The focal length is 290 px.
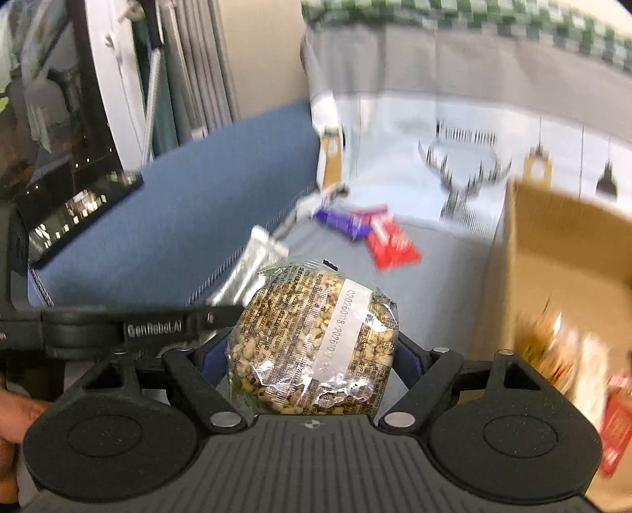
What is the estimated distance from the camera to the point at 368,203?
0.53 meters

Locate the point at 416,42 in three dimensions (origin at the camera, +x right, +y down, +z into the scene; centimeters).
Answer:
(20.6, -44.4, 43.6)

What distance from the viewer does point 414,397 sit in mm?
65

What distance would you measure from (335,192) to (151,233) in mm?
388

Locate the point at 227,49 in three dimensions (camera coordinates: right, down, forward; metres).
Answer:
(-0.299, -0.748, 0.790)

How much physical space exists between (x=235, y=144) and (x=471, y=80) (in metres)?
0.46

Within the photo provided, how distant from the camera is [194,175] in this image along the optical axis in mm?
330

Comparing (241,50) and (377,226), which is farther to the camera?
(241,50)

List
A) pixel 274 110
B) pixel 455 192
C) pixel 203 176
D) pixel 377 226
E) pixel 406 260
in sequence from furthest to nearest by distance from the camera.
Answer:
pixel 274 110 > pixel 455 192 > pixel 377 226 > pixel 406 260 > pixel 203 176

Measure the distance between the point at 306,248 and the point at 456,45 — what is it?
497mm

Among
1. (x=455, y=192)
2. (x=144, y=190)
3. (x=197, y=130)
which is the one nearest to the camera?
(x=144, y=190)

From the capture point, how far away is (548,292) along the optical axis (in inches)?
10.85

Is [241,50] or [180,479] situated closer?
[180,479]

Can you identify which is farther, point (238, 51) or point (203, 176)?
point (238, 51)

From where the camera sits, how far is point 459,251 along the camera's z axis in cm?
39.5

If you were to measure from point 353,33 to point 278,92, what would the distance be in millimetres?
412

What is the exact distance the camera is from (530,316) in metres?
0.26

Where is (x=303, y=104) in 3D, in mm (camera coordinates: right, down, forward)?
(-23, -362, 599)

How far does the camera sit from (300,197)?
1.661 ft

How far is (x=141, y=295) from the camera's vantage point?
9.95 inches

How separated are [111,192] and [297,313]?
28.0 cm

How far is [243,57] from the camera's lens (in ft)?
2.60
